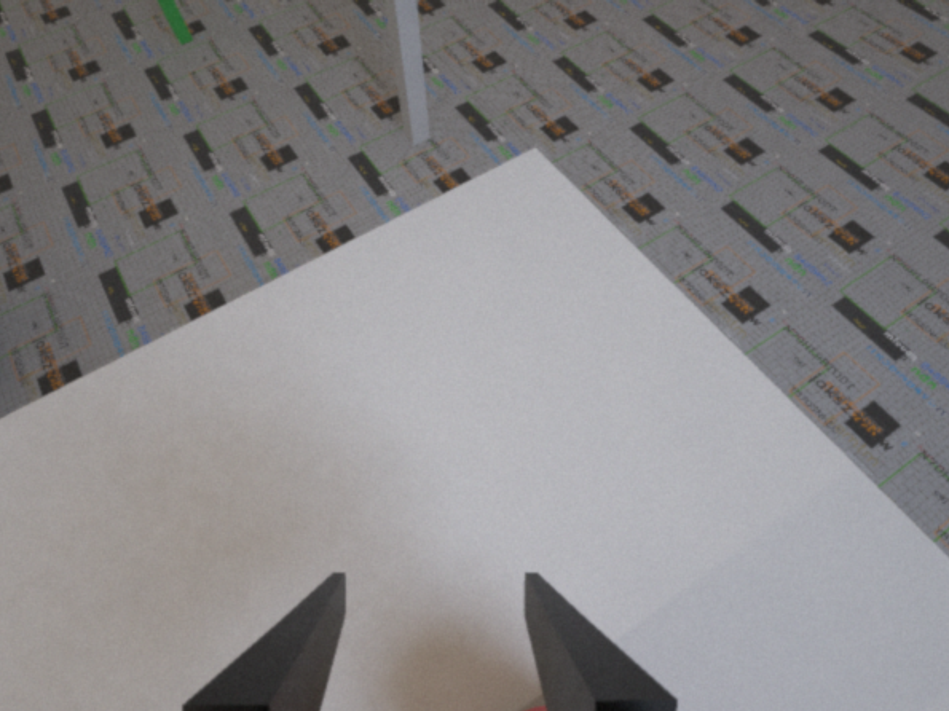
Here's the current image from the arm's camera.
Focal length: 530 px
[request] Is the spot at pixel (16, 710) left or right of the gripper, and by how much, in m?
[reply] It comes to 0.198 m left.
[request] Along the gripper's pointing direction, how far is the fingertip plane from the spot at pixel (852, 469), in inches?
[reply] 4.5 in ahead.
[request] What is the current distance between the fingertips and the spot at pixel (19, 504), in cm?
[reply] 26.7 cm from the fingertips.
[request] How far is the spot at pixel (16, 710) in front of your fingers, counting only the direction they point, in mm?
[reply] Looks like 86 mm.
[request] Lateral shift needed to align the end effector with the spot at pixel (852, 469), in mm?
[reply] 222 mm right, more or less.
